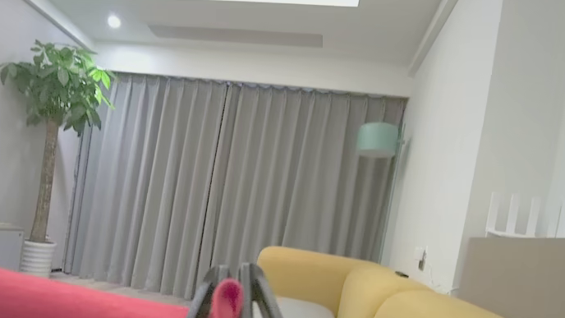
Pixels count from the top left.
| line length the spot at column 560, row 147 to the spot at column 62, row 63 (centimeters) | 306 |
| depth reading for the potted plant at column 57, row 106 (centimeters) | 318 |
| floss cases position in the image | not in frame |
| the spot at column 20, row 85 distance from lens (centimeters) | 297 |
